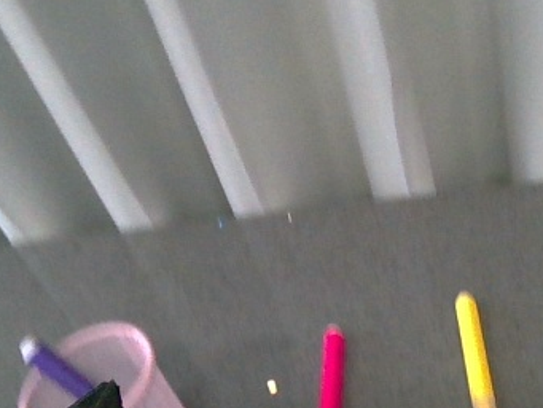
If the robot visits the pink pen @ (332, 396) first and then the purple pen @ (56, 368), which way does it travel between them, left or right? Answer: left
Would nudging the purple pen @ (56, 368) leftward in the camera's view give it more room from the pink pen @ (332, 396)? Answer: yes
